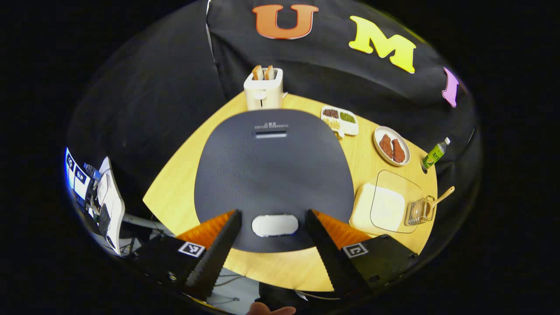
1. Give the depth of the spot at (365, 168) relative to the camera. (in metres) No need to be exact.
around 0.35 m
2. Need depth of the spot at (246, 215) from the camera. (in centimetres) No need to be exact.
around 14 cm
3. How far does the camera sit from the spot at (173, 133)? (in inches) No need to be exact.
around 25 in
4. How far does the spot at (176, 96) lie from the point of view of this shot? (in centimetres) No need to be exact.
around 52 cm
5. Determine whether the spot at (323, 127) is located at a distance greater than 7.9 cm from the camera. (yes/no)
yes
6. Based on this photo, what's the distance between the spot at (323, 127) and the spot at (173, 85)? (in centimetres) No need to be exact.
around 77 cm
